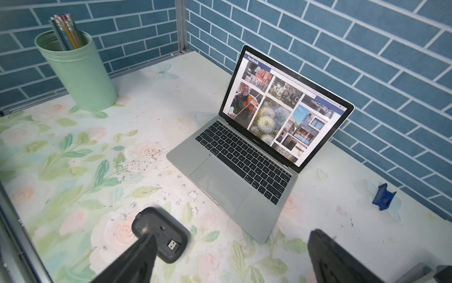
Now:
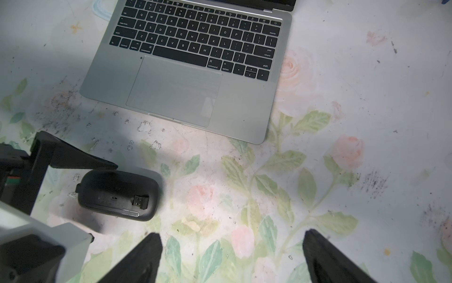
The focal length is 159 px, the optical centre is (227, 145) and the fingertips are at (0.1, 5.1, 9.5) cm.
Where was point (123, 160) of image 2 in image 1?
[169, 209]
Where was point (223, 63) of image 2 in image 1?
[254, 181]
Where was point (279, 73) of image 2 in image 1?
[284, 204]
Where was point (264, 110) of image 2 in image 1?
[270, 223]
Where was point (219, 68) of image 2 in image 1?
[250, 183]
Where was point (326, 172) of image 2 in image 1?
out of view
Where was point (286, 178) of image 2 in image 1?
[271, 279]
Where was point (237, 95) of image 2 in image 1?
[256, 205]
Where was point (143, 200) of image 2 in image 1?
[176, 245]
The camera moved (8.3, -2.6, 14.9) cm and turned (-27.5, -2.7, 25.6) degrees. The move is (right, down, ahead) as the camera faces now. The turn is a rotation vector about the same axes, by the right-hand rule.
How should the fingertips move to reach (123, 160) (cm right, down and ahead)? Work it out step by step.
Same point in image 1: (169, 209)
Lens distortion: small
Corrected for the turn = (169, 209) rotated by (27.5, 2.7, -25.6) degrees = (196, 146)
Disparity in x = 196 - 123 = 73 px
Pixels from centre = 196 - 227 = -31 px
Depth = (focal length * move right - pixels from centre * move ahead) / disparity = (159 * 8.3 - (-31) * 14.9) / 73 = (1319.7 - (-461.9)) / 73 = 1781.6 / 73 = 24.4 cm
Right of the camera ~ -16.1 cm
Down from the camera ~ 2.1 cm
Offset = (right, down, depth) - fingertips = (-16.1, 2.1, 24.4) - (0.1, 5.1, 9.5) = (-16.2, -3.0, 14.9) cm
Would closing now pinch that exact spot? no
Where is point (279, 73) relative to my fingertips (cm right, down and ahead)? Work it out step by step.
Same point in image 1: (284, 204)
Lens distortion: small, but non-square pixels can throw off triangulation
Depth by eye ~ 25.8 cm
Right of the camera ~ 8.5 cm
Down from the camera ~ -10.9 cm
Offset = (right, down, depth) - fingertips = (8.5, -10.9, 25.8) - (0.1, 5.1, 9.5) = (8.4, -16.0, 16.3) cm
Would closing now pinch that exact spot? no
